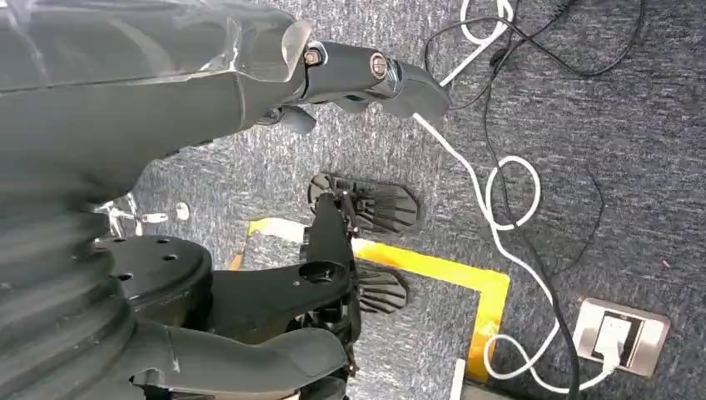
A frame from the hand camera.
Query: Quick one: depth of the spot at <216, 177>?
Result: 0.93 m
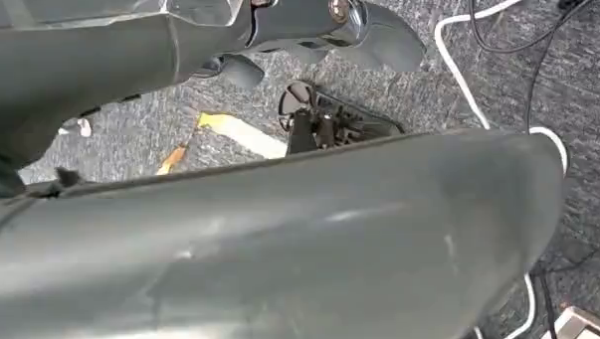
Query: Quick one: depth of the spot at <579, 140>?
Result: 0.56 m
